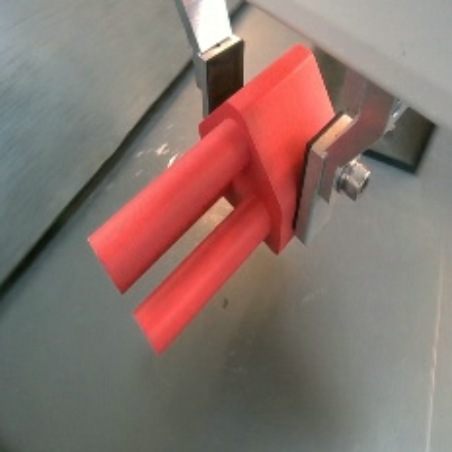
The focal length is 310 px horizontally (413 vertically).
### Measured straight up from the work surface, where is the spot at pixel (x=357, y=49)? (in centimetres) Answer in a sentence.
It's 13.8 centimeters up.

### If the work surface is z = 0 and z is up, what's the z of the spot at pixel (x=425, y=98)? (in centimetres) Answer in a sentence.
It's 13.7 centimeters up.

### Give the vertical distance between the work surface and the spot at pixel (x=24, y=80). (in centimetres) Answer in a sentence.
It's 5.5 centimeters up.

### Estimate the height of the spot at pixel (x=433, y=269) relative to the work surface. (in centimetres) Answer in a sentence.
Its height is 0.0 centimeters.

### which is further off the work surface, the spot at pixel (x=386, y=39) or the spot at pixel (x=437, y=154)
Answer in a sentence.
The spot at pixel (x=386, y=39) is higher.

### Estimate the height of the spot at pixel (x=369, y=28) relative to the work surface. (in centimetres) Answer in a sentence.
It's 14.2 centimeters up.

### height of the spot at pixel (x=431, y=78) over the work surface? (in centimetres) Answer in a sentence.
Its height is 14.0 centimeters.

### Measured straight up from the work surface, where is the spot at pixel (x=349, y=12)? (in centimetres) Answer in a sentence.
It's 14.2 centimeters up.

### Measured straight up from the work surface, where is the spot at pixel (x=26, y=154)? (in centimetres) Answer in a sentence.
Its height is 3.4 centimeters.

